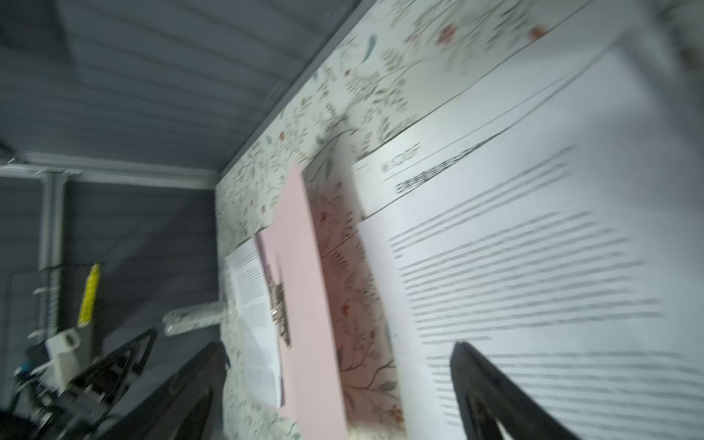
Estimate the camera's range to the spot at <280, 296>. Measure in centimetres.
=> It's roughly 42.2 cm from the lens.
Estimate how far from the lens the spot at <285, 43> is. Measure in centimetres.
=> About 35.8 cm.
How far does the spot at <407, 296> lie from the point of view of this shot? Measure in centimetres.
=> I'd say 22.8 cm.
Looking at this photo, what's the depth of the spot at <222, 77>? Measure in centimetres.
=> It's roughly 41.3 cm from the lens.
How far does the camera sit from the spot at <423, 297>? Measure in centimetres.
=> 21.5 cm or so.
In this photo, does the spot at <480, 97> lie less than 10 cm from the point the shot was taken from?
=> no
